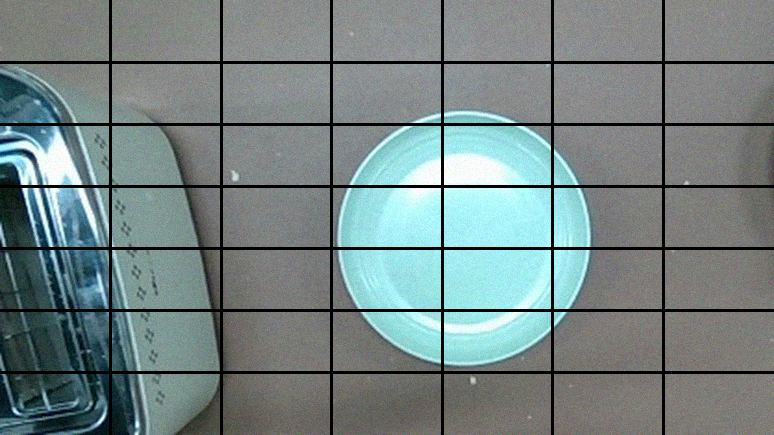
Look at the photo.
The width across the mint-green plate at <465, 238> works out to 200 mm.
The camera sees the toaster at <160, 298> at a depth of 463 mm.
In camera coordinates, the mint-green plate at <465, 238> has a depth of 580 mm.
